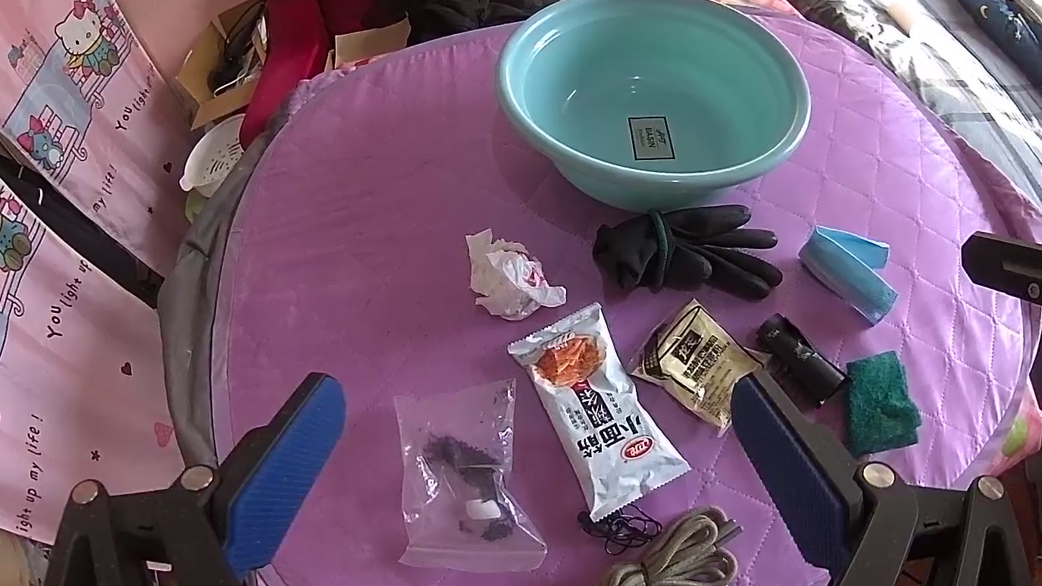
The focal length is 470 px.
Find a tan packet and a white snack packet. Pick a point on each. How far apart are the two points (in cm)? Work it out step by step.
Tan packet: pixel (686, 356), depth: about 31.5 cm
White snack packet: pixel (510, 281), depth: about 30.8 cm
Difference in the image plane: about 13.7 cm
Depth difference = 31.5 - 30.8 = 0.7 cm
Total distance = sqrt(difference in the image plane^2 + depth difference^2) = sqrt(13.7^2 + 0.7^2) = 13.7 cm
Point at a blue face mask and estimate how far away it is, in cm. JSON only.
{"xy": [843, 261], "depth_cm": 31.0}
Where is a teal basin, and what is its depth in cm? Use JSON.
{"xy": [661, 100], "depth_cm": 46.3}
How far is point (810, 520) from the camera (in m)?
0.064
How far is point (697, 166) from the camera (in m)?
0.415
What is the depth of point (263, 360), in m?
0.347
